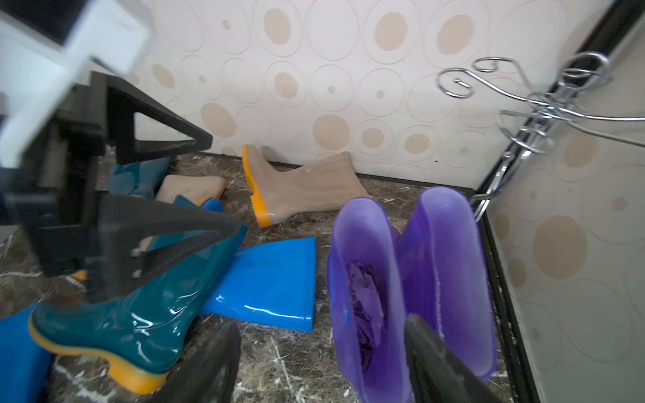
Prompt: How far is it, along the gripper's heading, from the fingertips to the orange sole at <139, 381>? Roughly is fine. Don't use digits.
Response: Twelve centimetres

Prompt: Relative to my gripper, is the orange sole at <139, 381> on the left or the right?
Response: Left

